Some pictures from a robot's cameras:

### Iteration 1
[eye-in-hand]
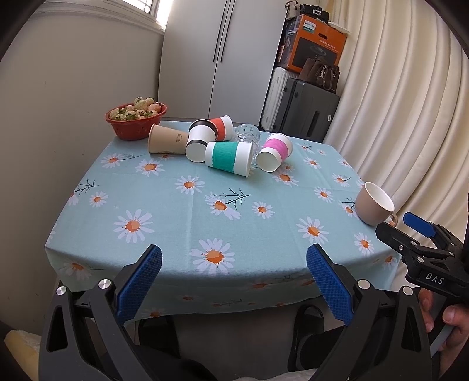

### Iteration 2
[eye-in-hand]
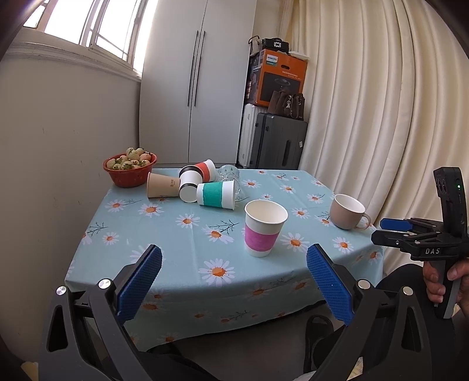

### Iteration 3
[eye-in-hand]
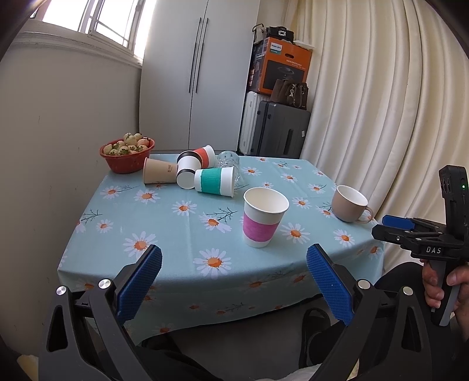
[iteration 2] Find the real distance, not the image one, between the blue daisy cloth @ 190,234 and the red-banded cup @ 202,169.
0.238 metres.
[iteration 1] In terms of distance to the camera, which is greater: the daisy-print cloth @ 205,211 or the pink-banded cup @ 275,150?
The pink-banded cup.
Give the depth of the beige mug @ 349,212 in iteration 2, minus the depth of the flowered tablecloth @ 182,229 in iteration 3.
0.062 metres.
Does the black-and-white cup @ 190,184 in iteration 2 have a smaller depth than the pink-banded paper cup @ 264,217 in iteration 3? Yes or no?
No.
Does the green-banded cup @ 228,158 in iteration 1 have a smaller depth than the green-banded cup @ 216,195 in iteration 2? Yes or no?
Yes.
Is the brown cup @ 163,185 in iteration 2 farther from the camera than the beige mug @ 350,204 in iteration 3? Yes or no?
Yes.
